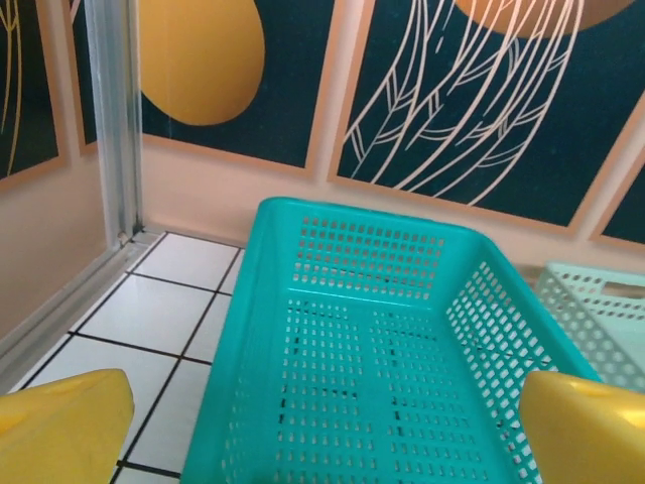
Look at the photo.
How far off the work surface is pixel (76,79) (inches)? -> 7.3 in.
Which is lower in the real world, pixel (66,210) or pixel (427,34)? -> Pixel (66,210).
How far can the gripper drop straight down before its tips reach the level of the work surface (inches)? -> 8.2 in.
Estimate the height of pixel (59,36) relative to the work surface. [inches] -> 8.9 in.
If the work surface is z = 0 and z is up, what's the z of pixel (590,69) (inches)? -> 11.2 in.
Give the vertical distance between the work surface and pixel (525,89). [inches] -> 10.0 in.
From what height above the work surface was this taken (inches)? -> 11.1 in.
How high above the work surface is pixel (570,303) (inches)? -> 2.5 in.
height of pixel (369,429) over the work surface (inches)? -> 0.0 in.
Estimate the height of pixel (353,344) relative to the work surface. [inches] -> 0.0 in.
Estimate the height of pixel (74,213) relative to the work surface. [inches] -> 1.7 in.
